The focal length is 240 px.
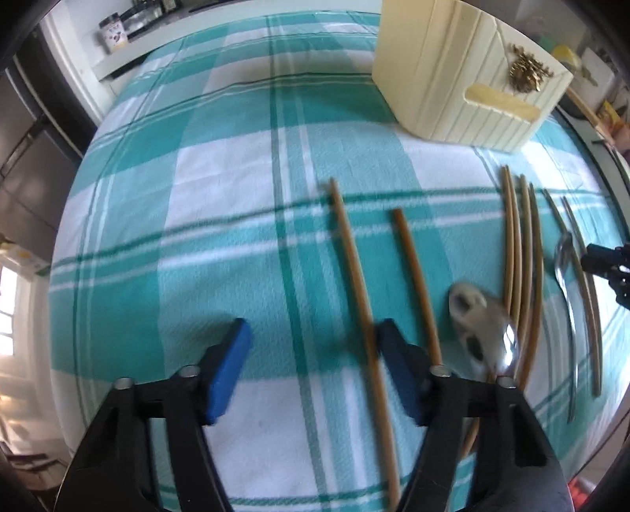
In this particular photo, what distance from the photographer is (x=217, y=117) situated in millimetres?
177

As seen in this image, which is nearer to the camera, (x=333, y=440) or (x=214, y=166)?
(x=333, y=440)

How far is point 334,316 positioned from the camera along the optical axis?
122 mm

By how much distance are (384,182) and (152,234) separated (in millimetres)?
160

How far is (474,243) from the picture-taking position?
13.6 cm

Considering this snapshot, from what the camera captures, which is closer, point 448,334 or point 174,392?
point 174,392

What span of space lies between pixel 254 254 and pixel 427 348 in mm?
109

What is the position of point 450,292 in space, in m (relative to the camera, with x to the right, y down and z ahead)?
(0.080, 0.019, 0.125)

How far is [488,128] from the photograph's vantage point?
5.64 inches

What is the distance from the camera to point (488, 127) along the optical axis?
141 millimetres

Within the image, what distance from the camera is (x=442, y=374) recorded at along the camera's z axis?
69 millimetres

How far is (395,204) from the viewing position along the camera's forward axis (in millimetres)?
145

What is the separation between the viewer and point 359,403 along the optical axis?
0.349ft

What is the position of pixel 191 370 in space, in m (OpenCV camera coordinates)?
(-0.044, 0.040, 0.074)

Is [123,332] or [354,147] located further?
[354,147]

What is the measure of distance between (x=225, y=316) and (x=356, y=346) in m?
0.070

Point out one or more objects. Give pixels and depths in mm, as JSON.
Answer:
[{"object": "holder", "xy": [465, 79], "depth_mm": 104}, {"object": "chopstick", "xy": [354, 275], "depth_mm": 128}, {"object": "blurred spoon", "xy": [480, 322], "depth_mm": 112}]

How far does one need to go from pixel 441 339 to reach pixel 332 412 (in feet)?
0.231
